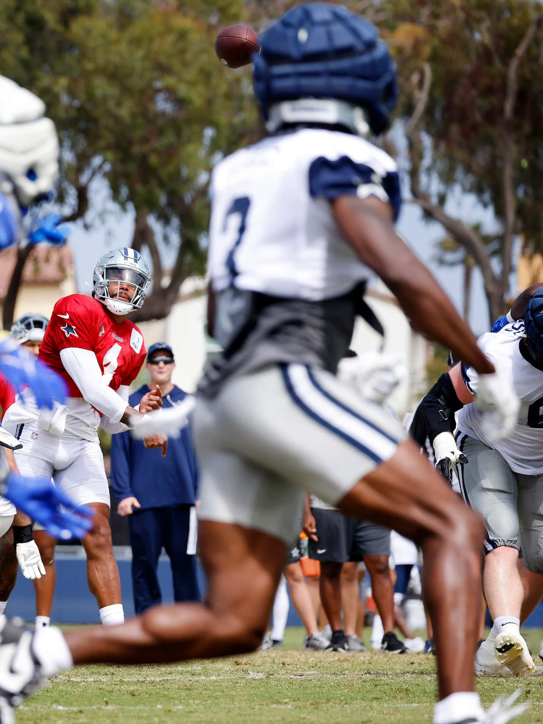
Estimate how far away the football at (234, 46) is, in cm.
1113.3
